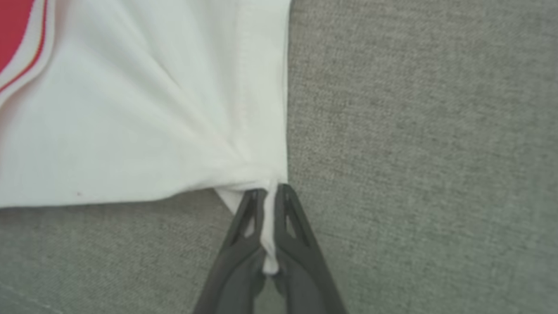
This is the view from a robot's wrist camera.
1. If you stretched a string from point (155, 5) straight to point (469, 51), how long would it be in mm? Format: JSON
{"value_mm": 115}
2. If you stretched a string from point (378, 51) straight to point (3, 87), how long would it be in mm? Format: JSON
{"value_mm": 154}
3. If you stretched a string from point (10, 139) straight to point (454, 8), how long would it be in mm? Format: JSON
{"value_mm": 177}
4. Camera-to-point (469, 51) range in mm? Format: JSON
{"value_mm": 117}
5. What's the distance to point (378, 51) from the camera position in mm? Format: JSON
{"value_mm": 122}
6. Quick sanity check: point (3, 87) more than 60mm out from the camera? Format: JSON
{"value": true}
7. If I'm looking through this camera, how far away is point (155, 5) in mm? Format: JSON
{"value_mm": 132}
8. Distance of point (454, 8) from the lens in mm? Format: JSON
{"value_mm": 119}
